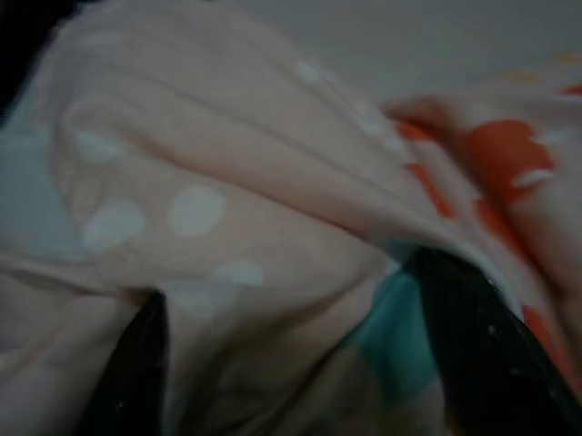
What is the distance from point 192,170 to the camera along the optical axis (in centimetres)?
9.6

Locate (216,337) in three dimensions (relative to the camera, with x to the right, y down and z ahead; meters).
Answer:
(-0.018, 0.028, 0.086)

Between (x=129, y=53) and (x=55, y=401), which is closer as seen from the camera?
(x=55, y=401)

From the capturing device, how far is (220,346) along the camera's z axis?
0.09 metres

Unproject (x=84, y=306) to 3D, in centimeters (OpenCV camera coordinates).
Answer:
(-5.2, 2.2, 9.2)

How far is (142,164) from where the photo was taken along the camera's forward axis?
0.316 feet

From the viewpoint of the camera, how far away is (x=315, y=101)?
0.393 ft

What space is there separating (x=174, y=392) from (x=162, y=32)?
0.11 meters

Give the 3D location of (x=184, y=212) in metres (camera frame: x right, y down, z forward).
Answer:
(-0.027, -0.001, 0.090)

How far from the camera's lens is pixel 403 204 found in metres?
0.09

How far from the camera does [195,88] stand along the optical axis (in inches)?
4.29

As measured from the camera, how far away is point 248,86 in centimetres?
11.5

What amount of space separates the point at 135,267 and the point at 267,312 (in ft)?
0.11

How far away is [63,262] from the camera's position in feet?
0.31

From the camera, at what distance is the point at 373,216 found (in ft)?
0.30

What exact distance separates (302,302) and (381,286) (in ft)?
0.08

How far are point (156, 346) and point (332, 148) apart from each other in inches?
2.62

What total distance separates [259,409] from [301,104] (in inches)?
3.42

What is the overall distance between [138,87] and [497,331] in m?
0.11
